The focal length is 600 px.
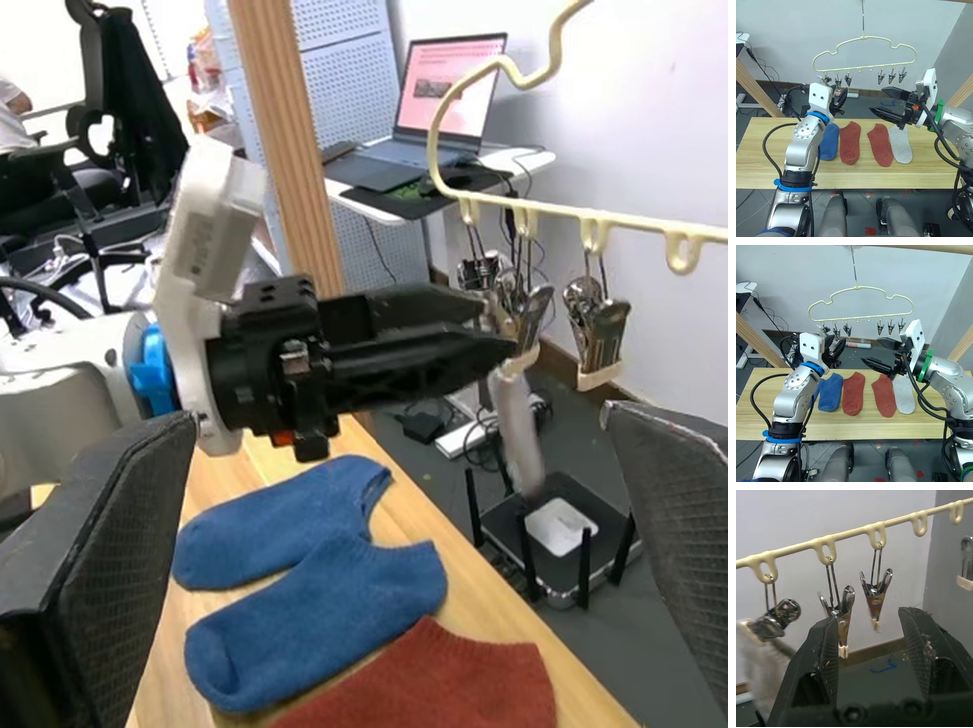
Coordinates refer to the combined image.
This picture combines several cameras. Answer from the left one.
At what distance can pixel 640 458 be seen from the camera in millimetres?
97

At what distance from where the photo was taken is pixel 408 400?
0.719ft

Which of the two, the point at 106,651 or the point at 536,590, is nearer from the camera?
the point at 106,651

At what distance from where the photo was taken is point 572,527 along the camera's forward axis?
111.1cm

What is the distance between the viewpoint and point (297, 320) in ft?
0.681

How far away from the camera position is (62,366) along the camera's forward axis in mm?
214

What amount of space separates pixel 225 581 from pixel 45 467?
0.225 m

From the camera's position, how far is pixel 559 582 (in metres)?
1.030

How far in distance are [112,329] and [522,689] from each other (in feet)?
0.907

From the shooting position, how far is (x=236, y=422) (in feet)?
0.728

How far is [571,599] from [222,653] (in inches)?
32.40

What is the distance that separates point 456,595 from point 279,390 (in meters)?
0.230

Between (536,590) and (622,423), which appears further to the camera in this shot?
(536,590)

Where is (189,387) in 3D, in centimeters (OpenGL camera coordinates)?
(-6.3, -0.8, -21.1)

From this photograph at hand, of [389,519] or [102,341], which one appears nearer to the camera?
[102,341]

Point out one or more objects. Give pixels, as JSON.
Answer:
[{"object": "light grey sock", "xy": [522, 431]}]

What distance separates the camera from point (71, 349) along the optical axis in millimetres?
221

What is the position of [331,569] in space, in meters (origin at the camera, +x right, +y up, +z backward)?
(-0.023, -0.140, -0.403)
